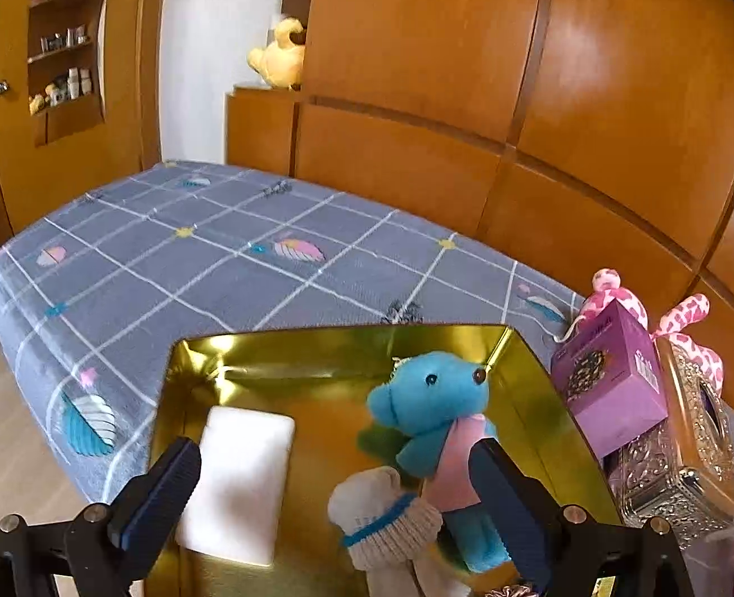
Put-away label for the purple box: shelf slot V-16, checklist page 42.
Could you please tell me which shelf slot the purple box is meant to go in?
V-16
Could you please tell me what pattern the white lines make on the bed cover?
A grid of squares
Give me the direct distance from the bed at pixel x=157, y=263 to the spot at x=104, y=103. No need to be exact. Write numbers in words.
One hundred fifty-two centimetres.
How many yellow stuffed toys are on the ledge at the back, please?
One
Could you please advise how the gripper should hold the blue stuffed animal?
Gently, around its soft body
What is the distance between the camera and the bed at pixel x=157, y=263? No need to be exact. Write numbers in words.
Thirty-six centimetres.
